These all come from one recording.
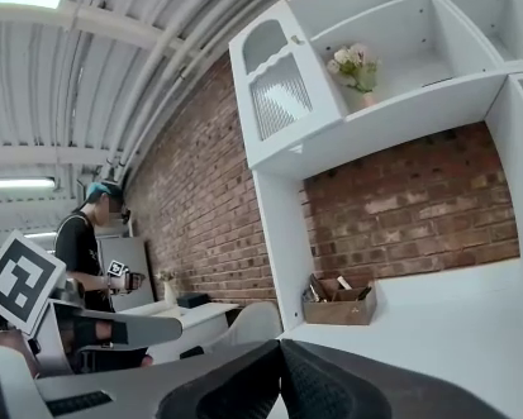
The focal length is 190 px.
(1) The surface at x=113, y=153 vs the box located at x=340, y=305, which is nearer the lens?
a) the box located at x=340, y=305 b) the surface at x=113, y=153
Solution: a) the box located at x=340, y=305
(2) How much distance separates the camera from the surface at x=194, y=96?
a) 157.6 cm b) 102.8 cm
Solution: a) 157.6 cm
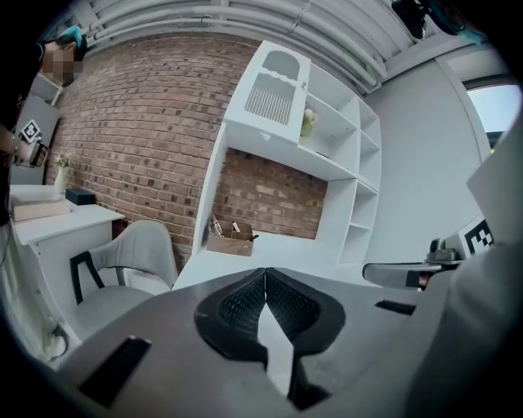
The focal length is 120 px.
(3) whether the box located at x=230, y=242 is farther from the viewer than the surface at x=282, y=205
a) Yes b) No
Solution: b) No
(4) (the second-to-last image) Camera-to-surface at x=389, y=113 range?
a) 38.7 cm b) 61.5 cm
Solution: a) 38.7 cm
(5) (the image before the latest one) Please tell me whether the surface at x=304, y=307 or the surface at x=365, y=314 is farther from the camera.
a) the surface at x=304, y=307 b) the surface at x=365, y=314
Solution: a) the surface at x=304, y=307
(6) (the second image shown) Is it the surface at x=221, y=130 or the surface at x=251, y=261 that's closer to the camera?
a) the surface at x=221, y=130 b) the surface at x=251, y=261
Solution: a) the surface at x=221, y=130
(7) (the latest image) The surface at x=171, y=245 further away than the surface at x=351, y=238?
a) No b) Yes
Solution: a) No
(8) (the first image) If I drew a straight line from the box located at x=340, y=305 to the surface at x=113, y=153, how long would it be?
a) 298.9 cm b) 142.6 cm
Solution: a) 298.9 cm
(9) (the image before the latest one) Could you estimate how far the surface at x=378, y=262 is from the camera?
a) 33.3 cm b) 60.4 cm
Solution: b) 60.4 cm
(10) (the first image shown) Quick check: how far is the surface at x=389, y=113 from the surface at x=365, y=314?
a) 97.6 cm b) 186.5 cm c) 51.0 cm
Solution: c) 51.0 cm
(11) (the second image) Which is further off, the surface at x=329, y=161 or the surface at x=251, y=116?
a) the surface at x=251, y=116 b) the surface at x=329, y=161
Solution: b) the surface at x=329, y=161
